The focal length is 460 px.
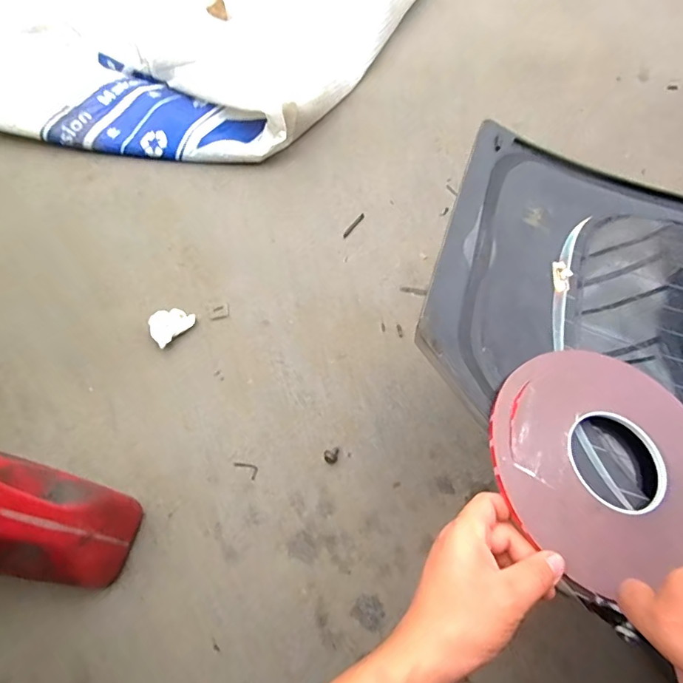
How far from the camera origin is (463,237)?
445 mm

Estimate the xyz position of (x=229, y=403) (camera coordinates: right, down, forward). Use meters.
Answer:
(-0.162, 0.090, 0.665)

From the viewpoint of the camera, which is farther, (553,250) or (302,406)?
(302,406)

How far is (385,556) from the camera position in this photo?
0.57m

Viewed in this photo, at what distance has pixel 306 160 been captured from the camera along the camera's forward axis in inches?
35.23

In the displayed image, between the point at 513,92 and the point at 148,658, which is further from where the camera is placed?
the point at 513,92

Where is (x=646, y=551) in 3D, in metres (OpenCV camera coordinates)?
(0.218, 0.150, 0.328)

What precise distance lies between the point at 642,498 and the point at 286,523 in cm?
39.8

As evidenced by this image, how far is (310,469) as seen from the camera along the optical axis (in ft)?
2.03

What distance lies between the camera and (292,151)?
35.63 inches

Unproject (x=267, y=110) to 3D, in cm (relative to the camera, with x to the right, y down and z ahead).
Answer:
(-13.4, -41.6, 82.4)

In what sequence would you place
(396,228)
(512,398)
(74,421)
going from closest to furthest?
(512,398) → (74,421) → (396,228)

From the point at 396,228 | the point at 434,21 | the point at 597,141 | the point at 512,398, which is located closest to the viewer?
the point at 512,398

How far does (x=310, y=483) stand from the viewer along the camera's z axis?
2.003 ft

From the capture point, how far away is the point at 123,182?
87.3cm

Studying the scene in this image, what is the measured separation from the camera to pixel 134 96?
0.94 metres

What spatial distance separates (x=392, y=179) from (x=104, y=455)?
0.67m

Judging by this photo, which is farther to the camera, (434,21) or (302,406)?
(434,21)

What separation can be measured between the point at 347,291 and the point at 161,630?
20.51 inches

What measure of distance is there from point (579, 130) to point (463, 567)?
914mm

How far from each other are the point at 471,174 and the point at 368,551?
1.503 ft

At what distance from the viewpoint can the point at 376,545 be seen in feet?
1.89

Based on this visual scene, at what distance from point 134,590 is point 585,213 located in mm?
677
